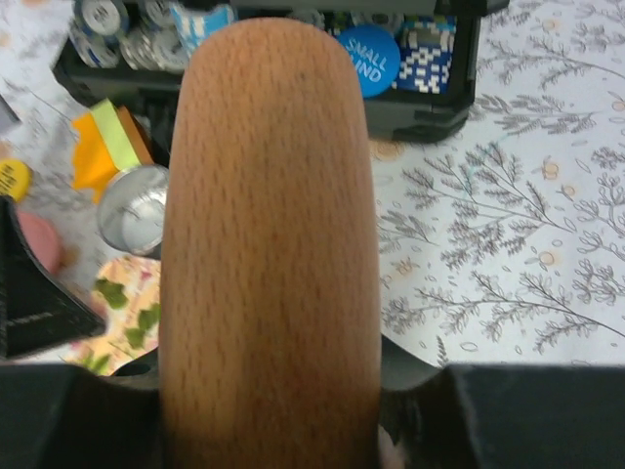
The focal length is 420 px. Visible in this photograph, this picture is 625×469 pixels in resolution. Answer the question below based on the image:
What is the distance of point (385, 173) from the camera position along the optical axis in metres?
0.332

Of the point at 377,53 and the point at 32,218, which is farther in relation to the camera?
the point at 32,218

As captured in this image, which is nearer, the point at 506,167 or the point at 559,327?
the point at 559,327

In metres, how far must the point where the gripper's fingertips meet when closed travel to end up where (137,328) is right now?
0.205

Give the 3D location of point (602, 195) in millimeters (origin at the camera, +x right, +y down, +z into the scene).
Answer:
(203, -27, 310)

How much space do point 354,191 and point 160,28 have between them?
1.073 feet

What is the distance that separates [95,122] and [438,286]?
30.0 centimetres

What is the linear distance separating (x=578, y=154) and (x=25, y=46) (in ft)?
1.722

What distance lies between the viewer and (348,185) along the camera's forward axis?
0.060m

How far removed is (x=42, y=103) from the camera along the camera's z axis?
0.394 m

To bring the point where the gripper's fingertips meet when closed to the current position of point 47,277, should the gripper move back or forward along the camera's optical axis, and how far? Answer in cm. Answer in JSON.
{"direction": "forward", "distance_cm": 11.4}

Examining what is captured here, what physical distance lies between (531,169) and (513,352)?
134 mm

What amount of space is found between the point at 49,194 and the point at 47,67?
147mm

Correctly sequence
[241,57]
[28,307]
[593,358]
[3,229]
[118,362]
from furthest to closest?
[118,362]
[593,358]
[28,307]
[3,229]
[241,57]

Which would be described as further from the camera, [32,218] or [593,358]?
[32,218]

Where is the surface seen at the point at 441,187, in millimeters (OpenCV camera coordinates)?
(96, -35, 324)

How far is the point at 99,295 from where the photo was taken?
1.037 feet

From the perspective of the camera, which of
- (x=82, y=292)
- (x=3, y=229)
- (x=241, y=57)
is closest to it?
(x=241, y=57)

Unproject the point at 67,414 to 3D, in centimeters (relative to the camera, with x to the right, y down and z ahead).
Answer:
(-2.0, 1.5, 3.3)

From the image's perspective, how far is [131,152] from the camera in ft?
1.064

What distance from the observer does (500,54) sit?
357 millimetres

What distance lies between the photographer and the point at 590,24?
357 millimetres

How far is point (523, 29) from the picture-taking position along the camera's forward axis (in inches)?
14.28

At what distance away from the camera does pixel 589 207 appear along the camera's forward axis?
0.308 m

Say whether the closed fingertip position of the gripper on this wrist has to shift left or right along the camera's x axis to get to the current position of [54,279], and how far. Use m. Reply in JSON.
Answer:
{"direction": "left", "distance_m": 0.160}

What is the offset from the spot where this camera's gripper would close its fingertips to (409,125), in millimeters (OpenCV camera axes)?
(80, -98, 159)

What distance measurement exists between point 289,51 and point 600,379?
55mm
